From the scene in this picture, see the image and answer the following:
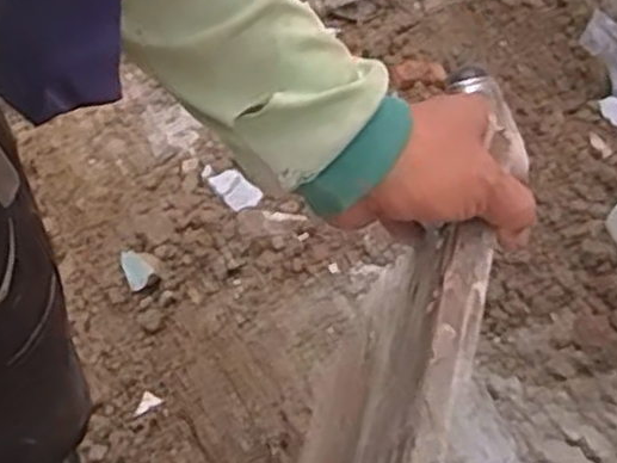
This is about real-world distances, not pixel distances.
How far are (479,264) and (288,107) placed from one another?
12.8 centimetres

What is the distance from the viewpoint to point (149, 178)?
1324 millimetres

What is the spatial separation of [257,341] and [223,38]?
2.624 ft

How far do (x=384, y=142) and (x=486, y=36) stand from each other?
1253mm

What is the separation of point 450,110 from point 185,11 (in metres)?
0.14

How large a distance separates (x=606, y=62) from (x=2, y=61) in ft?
5.02

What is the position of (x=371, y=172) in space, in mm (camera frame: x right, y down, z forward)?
(28, -28, 412)

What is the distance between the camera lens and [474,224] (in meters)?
0.45

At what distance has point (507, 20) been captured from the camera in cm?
160.1

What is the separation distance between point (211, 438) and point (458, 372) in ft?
2.66

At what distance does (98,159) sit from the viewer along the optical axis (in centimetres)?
134.5

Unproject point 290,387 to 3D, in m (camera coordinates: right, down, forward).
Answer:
(-0.025, 0.190, 1.082)

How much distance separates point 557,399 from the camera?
1.06m

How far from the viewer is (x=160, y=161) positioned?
1.35m

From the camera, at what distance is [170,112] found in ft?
4.60

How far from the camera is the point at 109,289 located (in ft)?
4.25

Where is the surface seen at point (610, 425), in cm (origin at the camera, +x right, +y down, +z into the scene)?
(34.9, 22.6, 106.4)

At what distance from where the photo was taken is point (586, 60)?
160.5 cm
